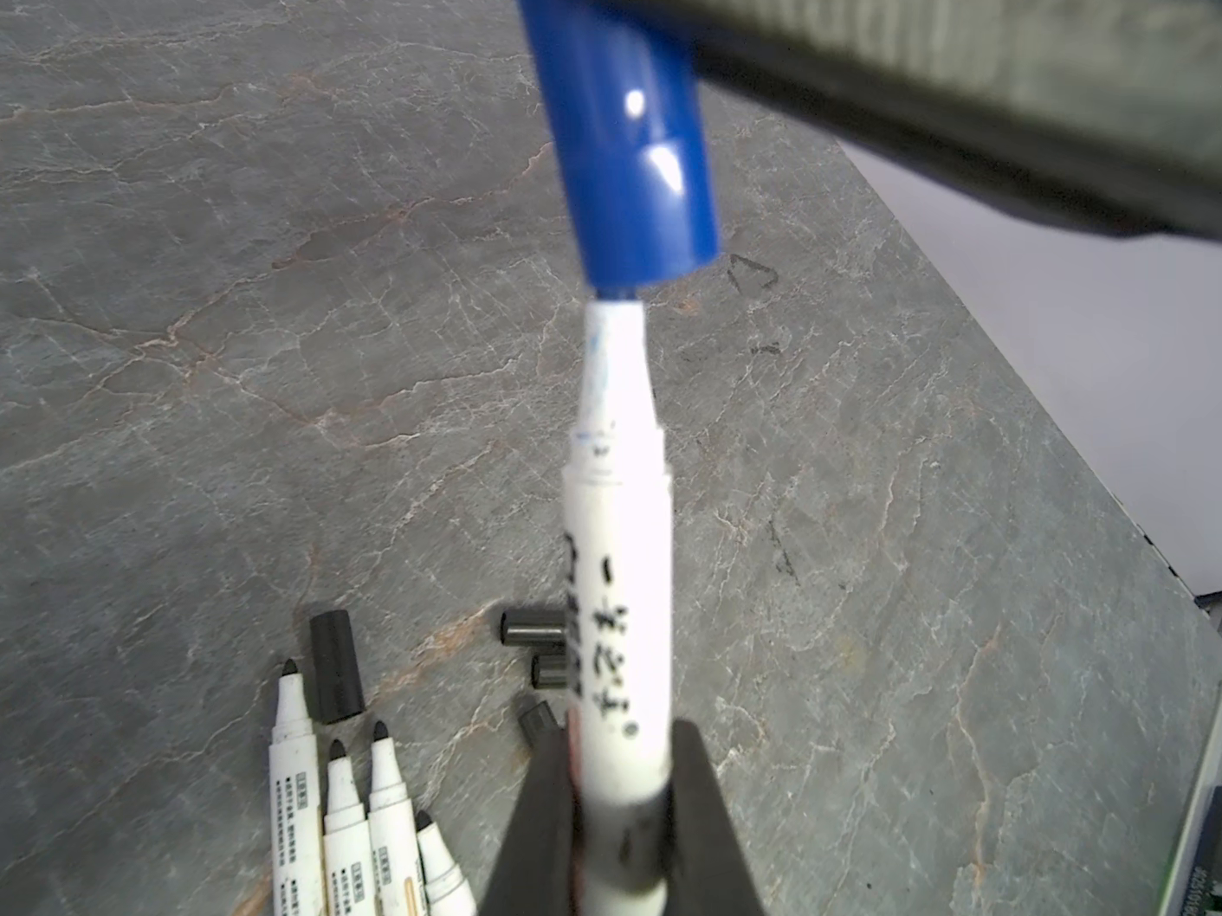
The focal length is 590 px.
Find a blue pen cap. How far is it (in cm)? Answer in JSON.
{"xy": [620, 83], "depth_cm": 4.7}
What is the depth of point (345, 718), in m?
0.20
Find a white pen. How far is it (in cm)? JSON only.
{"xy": [296, 855], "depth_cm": 17.6}
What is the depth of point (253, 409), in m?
0.24
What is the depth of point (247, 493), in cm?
22.6
